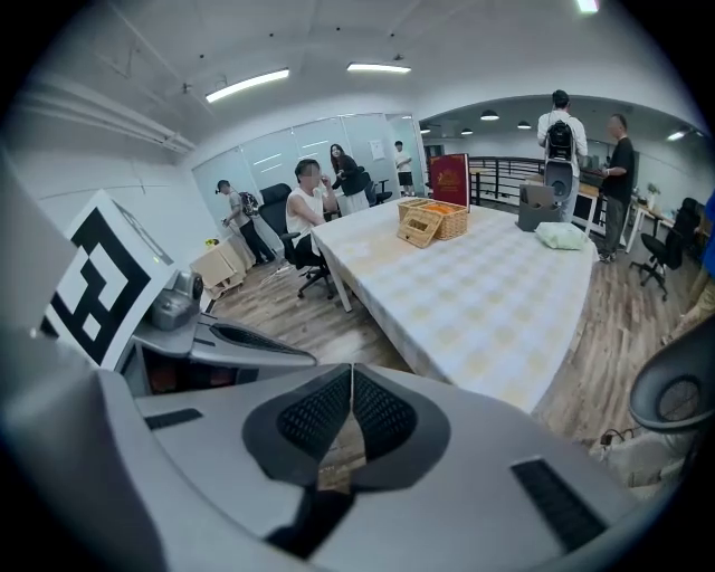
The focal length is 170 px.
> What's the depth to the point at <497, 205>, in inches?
Somewhere near 112.0 in.
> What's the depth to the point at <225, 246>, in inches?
Somewhere near 92.4 in.
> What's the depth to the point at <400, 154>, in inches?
Somewhere near 142.7 in.
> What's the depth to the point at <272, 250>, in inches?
Somewhere near 123.2 in.
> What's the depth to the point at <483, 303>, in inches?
Somewhere near 11.6 in.
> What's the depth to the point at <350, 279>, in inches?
Somewhere near 21.8 in.
